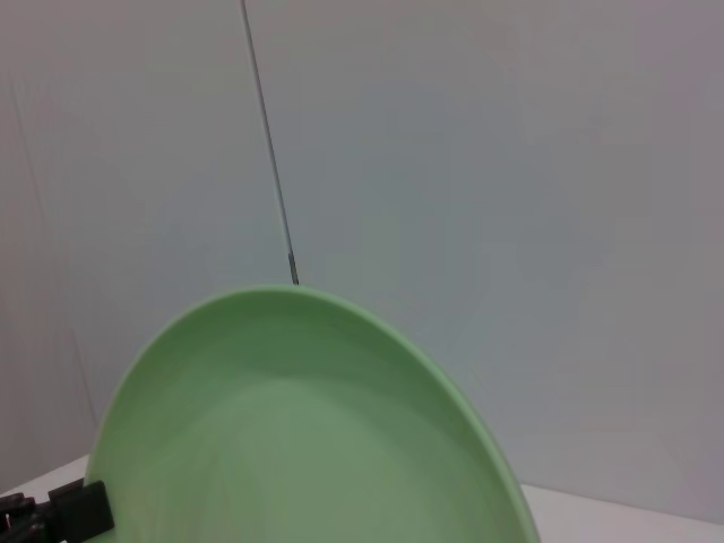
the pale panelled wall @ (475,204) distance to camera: 45.1 centimeters
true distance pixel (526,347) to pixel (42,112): 55.6 centimeters
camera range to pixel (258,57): 53.0 centimeters
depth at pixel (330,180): 51.9 centimeters
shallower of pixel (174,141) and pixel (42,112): Pixel (174,141)
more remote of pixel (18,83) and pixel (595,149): Pixel (18,83)
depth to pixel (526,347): 45.7 centimeters
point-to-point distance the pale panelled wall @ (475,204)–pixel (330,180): 12.3 centimeters
